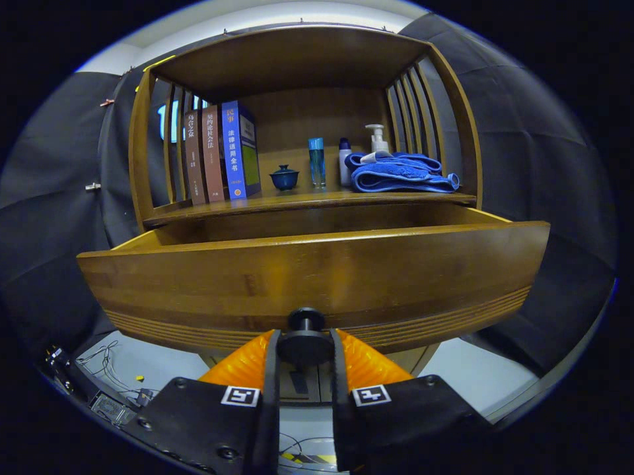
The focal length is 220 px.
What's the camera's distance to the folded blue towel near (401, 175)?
12.1 inches.
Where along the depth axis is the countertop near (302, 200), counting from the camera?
11.1 inches.
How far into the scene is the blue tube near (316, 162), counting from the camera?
19.4 inches.
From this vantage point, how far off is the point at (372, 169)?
12.5 inches.
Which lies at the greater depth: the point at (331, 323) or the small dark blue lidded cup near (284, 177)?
The small dark blue lidded cup near (284, 177).
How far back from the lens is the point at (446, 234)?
5.4 inches.
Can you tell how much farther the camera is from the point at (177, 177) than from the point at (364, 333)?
9.4 inches.
